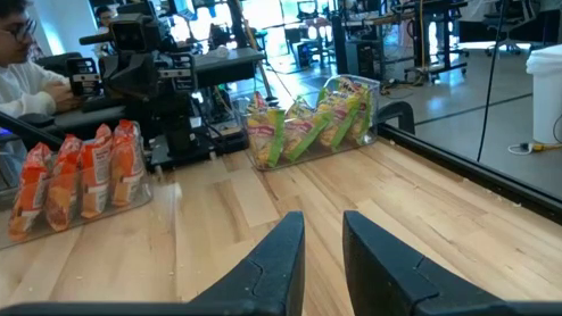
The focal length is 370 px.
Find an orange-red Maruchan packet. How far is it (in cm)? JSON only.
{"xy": [35, 168], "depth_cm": 52.9}
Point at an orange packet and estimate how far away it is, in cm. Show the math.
Location: (126, 165)
Edge pixels: (112, 163), (142, 163)
Size in the image = 142 - 112 = 30 px
True size ≈ 4.5 cm
Depth = focal length * true size / size in the image = 370 * 4.5 / 30 = 55.5 cm
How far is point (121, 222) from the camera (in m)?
0.55
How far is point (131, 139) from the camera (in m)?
0.58
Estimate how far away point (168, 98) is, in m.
0.70
